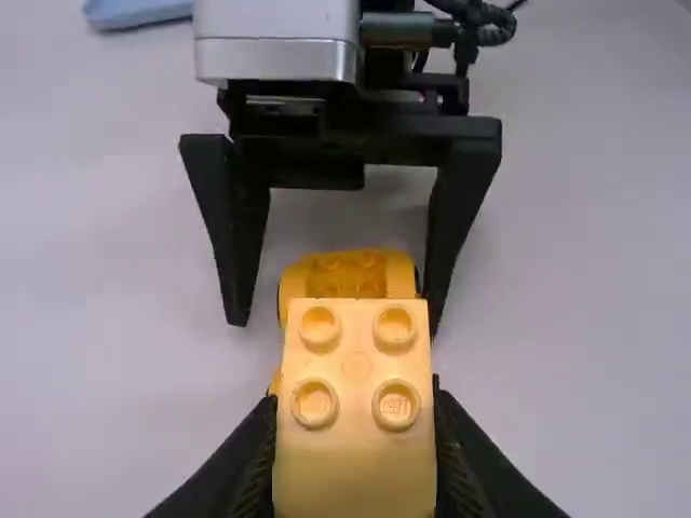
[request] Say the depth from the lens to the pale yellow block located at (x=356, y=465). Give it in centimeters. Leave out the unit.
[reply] 8.0
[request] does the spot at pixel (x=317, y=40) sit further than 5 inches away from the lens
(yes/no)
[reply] No.
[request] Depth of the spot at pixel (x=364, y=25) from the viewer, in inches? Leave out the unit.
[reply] 4.2
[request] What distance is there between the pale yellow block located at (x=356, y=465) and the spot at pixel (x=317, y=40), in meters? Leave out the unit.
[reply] 0.095
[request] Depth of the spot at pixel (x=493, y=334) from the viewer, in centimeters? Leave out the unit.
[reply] 18.5
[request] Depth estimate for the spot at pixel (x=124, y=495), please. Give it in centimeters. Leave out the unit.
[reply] 16.3
